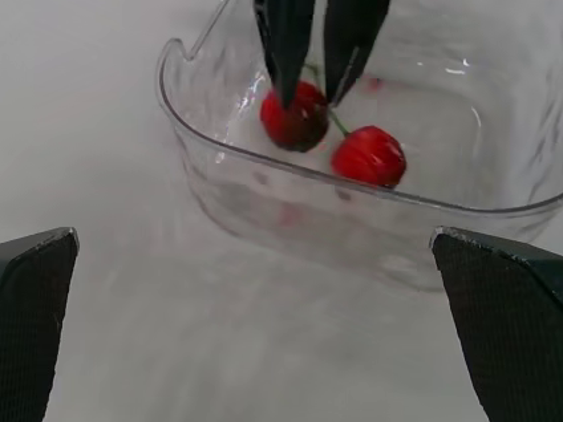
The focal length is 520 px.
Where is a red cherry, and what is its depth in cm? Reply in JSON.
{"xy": [371, 155], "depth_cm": 22.1}
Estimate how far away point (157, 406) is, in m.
0.195
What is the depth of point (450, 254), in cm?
9.6
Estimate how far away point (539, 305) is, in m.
0.070
